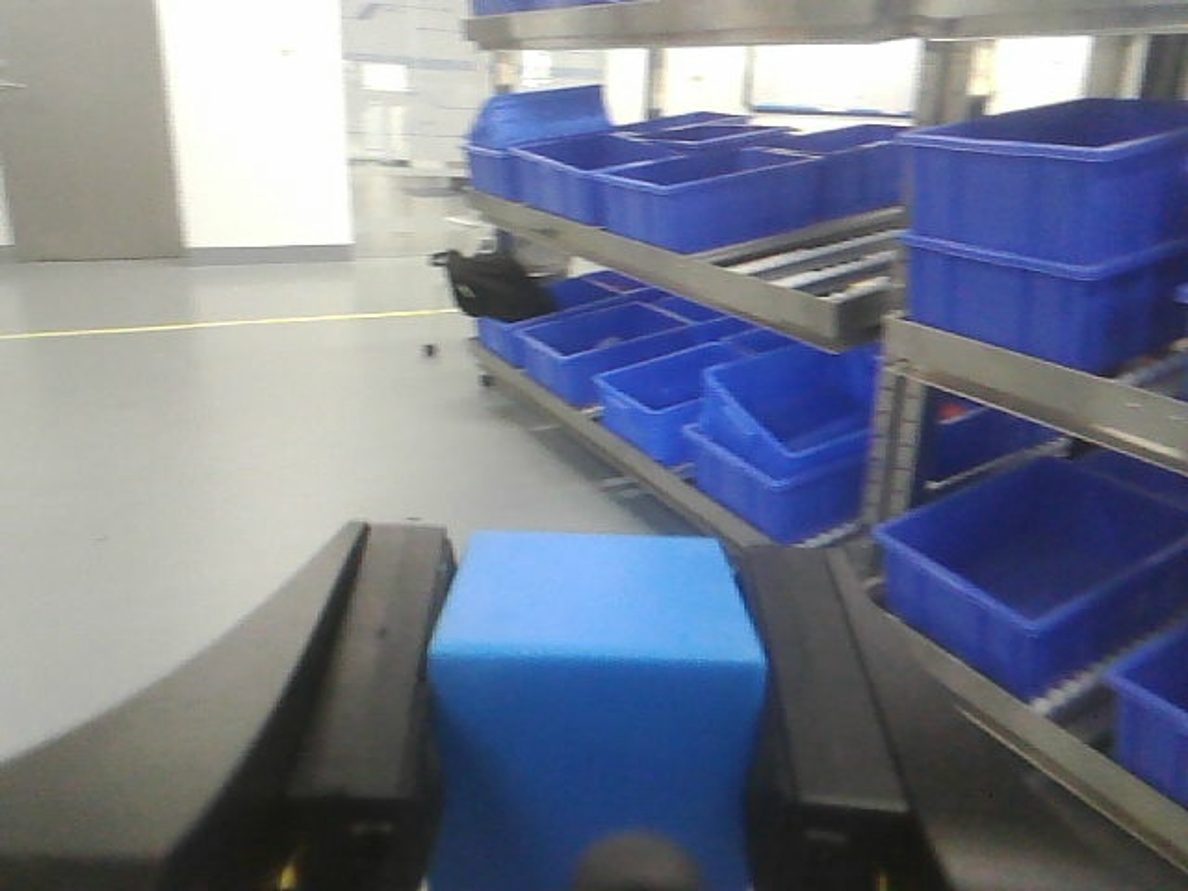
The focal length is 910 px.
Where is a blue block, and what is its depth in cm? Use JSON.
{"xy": [600, 669], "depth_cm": 8.8}
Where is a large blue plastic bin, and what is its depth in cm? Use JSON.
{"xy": [1042, 567], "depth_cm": 161.5}
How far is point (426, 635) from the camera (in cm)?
9.3
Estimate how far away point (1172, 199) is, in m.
1.10
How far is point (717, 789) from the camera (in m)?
0.09
